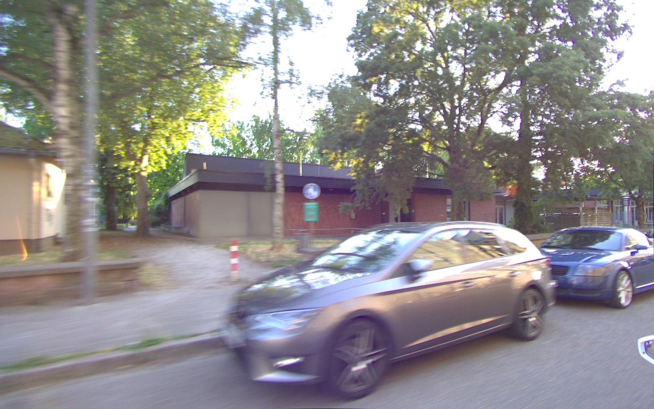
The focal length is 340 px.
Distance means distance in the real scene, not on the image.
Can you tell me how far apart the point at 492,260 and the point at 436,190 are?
22531 millimetres

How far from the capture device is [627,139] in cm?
1440

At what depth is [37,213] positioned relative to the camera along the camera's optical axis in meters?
11.1

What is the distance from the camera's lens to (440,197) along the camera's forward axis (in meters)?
25.6

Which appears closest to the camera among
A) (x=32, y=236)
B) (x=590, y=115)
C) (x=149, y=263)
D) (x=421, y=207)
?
(x=149, y=263)

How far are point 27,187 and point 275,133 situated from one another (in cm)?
828

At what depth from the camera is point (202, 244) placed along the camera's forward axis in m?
14.0

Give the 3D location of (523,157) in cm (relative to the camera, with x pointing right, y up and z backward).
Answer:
(791, 193, -1368)

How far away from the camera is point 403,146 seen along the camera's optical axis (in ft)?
45.8

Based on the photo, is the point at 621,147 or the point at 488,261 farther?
the point at 621,147

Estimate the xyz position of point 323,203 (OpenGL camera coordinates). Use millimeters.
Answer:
(-407, 192, -23730)

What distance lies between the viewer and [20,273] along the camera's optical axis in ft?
16.9

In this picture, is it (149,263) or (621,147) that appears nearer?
(149,263)

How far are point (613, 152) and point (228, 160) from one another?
76.5 feet

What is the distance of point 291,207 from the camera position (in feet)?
73.6

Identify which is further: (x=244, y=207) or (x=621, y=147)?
(x=244, y=207)

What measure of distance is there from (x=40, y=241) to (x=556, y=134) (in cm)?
1776

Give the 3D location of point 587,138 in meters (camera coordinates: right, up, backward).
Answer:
(8.31, 2.11, -10.81)

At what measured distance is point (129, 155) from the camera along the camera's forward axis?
1822cm

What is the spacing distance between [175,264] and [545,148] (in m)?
14.4

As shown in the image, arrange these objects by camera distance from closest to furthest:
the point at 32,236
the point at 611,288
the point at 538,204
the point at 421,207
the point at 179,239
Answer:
the point at 611,288
the point at 32,236
the point at 179,239
the point at 538,204
the point at 421,207

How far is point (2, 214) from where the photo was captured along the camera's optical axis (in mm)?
10703

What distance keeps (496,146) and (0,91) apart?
15.3m
